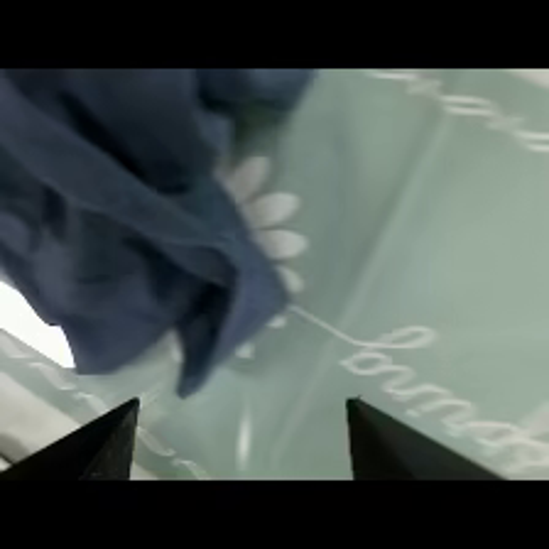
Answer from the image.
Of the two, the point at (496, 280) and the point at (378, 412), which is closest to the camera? the point at (378, 412)
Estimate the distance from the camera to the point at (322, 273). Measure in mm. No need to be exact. 265 mm
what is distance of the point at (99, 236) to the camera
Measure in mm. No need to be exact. 258 mm
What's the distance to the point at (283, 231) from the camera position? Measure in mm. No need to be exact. 268 mm
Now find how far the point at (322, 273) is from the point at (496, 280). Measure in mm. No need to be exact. 75 mm
